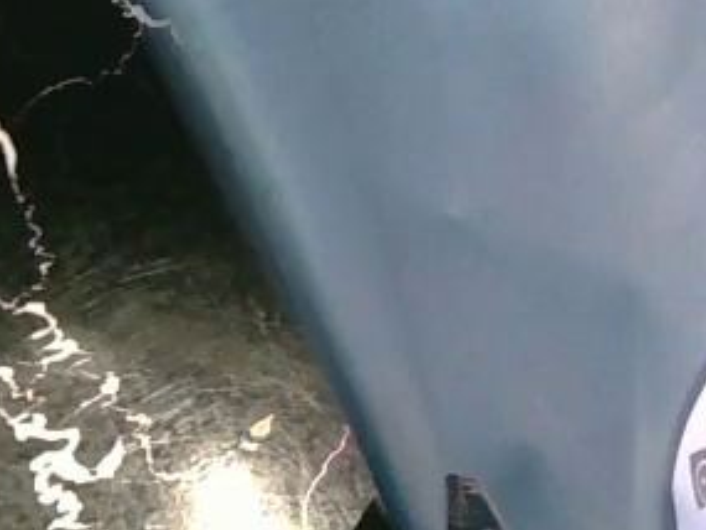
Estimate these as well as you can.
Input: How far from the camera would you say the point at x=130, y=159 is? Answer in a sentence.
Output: The point at x=130, y=159 lies at roughly 14.6cm from the camera.
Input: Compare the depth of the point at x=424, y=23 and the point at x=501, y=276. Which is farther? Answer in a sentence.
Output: Of the point at x=424, y=23 and the point at x=501, y=276, the one sitting further away is the point at x=501, y=276.
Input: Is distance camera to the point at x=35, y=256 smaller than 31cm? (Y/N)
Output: Y.
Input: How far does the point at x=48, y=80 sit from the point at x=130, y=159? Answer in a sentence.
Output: Measured point to point, the point at x=130, y=159 and the point at x=48, y=80 are 1.6cm apart.
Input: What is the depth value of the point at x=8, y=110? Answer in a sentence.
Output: Measured from the camera, the point at x=8, y=110 is 13.4cm away.
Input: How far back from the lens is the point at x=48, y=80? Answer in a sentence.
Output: The distance between the lens and the point at x=48, y=80 is 13.5cm.
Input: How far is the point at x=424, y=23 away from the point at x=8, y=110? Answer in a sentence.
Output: The point at x=8, y=110 lies at a distance from the point at x=424, y=23 of about 6.6cm.
